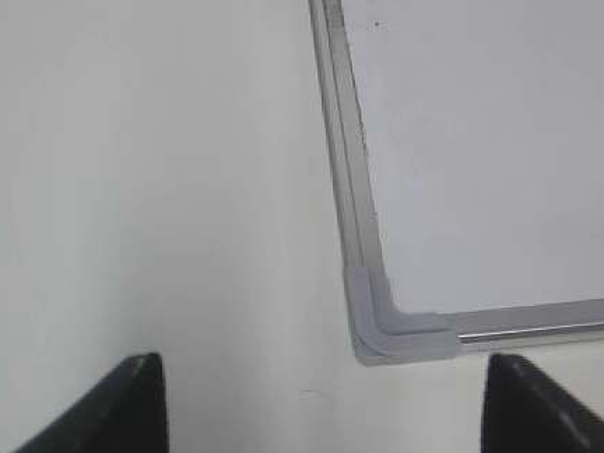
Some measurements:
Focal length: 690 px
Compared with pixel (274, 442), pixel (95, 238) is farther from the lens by 5.2 centimetres.
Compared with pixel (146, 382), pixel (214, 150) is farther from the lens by 28.4 centimetres.
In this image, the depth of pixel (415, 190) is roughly 36.8 centimetres.
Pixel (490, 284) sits 34.1 centimetres from the camera.
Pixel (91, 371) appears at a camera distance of 33.4 centimetres.
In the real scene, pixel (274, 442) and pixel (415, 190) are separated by 14.8 centimetres, point to point.
